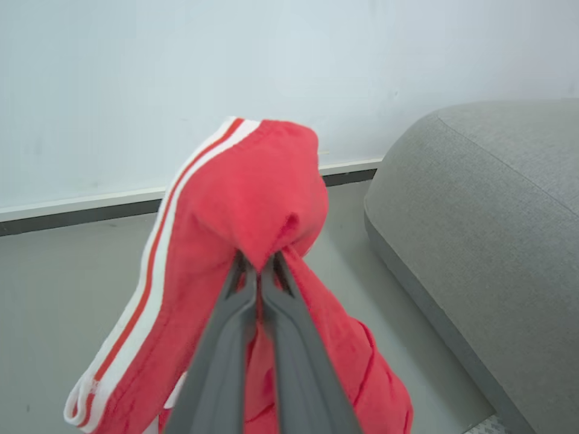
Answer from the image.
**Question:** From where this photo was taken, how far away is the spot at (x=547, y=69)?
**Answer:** 90.5 cm, roughly.

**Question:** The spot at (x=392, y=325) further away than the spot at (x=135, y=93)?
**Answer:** Yes

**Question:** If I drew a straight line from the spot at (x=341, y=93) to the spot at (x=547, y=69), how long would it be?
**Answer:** Approximately 67.2 cm.

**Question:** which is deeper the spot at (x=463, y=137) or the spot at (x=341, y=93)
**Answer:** I'd go with the spot at (x=341, y=93).

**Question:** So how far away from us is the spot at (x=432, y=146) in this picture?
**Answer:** Approximately 49.0 cm.

